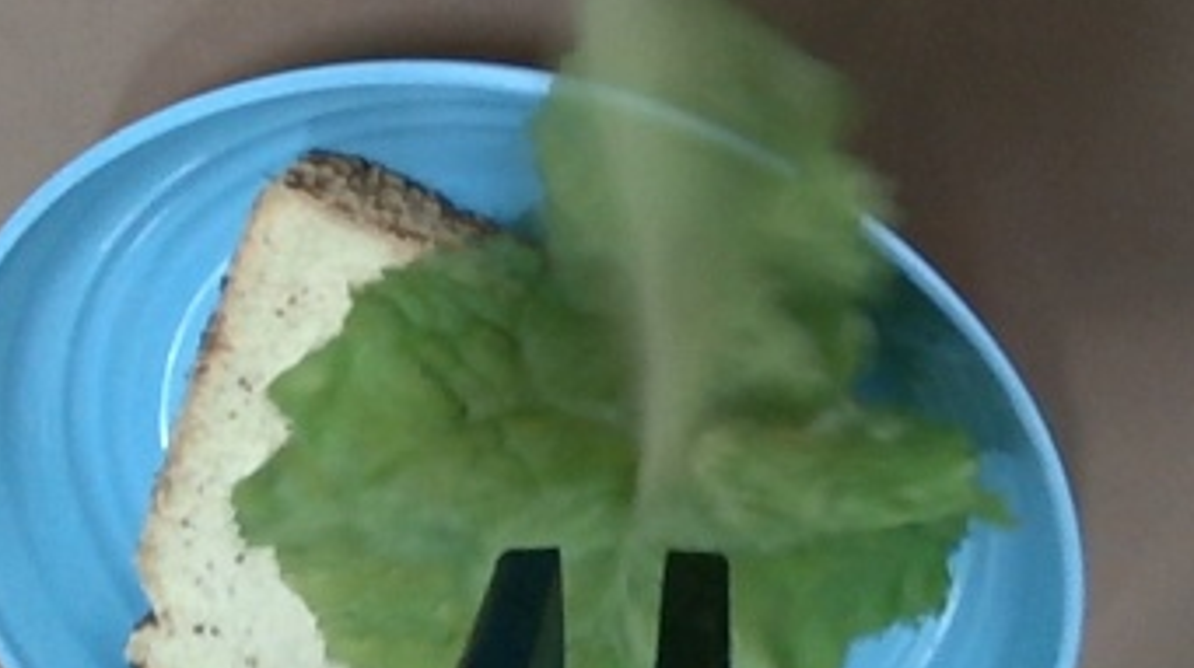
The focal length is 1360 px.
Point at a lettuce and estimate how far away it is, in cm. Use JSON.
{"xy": [618, 386], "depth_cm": 19.7}
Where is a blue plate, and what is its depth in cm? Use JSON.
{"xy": [64, 351], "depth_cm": 22.7}
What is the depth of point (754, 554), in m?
0.198
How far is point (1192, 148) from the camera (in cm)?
20.7
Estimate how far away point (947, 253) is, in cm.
22.0
